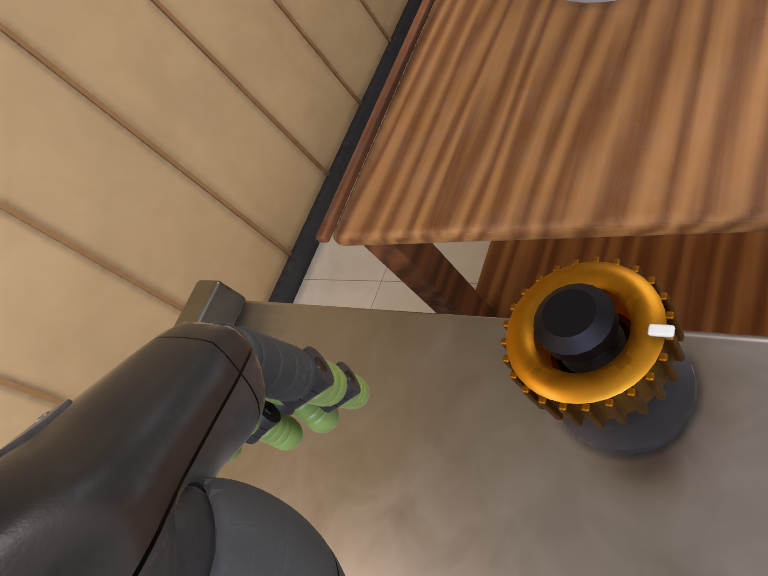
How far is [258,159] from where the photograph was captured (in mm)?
2122

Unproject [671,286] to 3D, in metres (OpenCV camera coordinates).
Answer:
(0.462, -0.002, 0.863)

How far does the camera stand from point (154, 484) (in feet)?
0.275

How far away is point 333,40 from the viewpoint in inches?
95.05

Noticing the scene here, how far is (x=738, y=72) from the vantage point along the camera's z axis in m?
0.541

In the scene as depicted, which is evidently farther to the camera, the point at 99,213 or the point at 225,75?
the point at 225,75

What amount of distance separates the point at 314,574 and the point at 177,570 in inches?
0.98

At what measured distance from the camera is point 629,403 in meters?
0.348

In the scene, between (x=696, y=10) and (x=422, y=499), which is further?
(x=696, y=10)

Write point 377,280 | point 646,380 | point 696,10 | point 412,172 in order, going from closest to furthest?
1. point 646,380
2. point 696,10
3. point 412,172
4. point 377,280

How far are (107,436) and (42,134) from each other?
5.910ft

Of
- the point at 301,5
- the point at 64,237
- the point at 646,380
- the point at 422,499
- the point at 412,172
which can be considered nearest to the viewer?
the point at 646,380

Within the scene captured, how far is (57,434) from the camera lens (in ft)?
0.286

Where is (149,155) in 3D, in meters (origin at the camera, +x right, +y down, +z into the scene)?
(-0.782, -0.442, 1.790)

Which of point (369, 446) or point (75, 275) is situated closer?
point (369, 446)

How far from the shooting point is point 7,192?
1.489 m

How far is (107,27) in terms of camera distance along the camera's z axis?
1678 millimetres

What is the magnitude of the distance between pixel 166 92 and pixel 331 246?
2.733ft

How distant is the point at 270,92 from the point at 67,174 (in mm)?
865

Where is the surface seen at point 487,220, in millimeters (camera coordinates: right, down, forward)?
(123, -80, 636)

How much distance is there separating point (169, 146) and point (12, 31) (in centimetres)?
51.2

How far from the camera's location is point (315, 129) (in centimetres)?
234.6

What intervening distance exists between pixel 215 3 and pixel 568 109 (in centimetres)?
176.0
